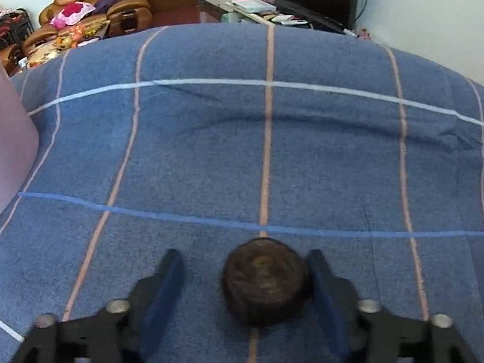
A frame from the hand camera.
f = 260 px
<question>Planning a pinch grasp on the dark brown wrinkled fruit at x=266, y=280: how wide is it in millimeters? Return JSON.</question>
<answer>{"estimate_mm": 36}</answer>
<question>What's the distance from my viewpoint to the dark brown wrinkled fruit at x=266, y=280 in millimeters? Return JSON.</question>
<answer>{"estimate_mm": 97}</answer>
